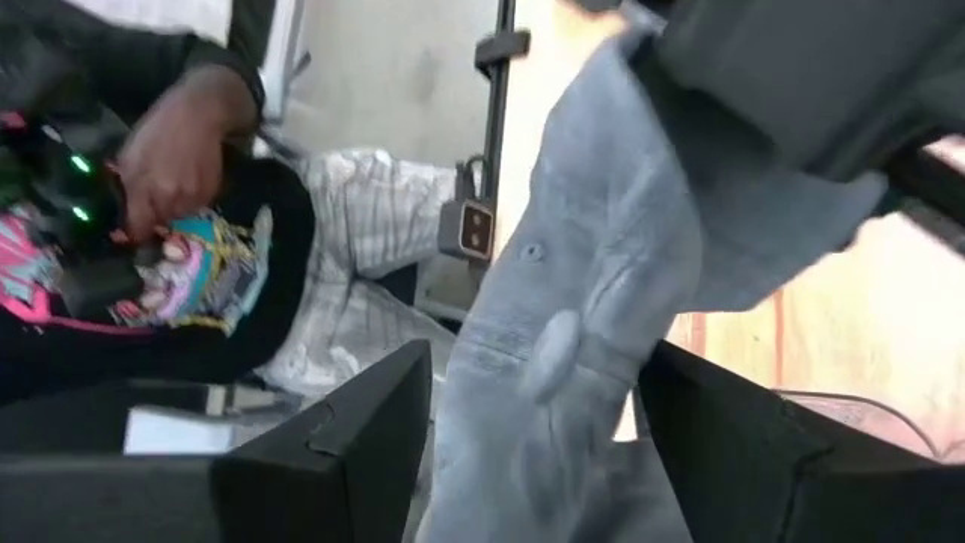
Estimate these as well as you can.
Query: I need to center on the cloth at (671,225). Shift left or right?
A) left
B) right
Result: B)
